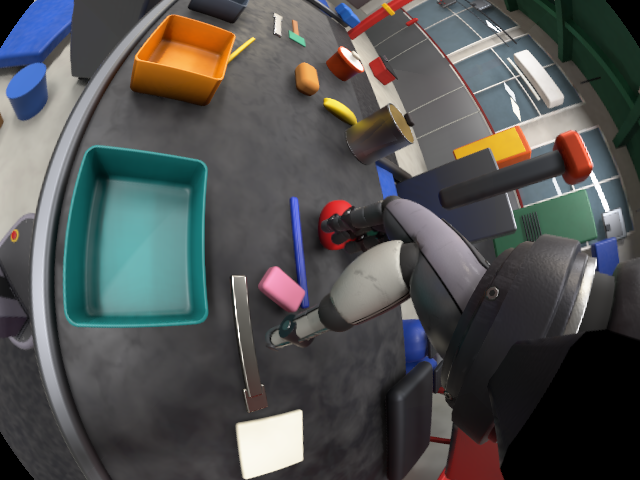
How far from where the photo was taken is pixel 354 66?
1.443ft

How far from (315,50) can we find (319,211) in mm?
491

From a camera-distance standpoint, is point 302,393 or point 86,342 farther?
point 302,393

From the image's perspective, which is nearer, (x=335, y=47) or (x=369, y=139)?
(x=369, y=139)

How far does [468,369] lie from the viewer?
0.037m

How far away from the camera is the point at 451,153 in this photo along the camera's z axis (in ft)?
12.930

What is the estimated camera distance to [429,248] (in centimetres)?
7.0

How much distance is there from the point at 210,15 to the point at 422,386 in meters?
0.821

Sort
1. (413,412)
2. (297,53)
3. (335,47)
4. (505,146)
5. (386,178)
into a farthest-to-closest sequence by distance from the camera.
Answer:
(505,146), (386,178), (335,47), (297,53), (413,412)

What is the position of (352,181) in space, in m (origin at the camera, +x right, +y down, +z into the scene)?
(0.059, -0.106, 0.396)

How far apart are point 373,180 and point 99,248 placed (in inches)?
18.21

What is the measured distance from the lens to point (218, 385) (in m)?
0.169

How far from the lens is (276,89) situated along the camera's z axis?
31.6cm

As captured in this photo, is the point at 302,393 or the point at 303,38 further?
the point at 303,38

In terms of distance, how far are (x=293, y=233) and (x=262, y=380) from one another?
0.174 metres

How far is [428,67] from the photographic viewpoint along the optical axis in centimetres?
411.4

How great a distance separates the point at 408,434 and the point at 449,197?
0.421 metres

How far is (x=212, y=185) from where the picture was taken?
0.706 feet

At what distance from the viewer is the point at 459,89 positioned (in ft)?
11.880

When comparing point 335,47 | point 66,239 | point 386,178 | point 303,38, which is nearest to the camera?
point 66,239

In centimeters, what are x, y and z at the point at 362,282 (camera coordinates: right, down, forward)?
(1.6, 1.6, 8.1)

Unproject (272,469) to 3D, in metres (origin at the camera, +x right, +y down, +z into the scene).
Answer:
(-0.055, 0.266, 0.158)

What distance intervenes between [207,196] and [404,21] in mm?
8611
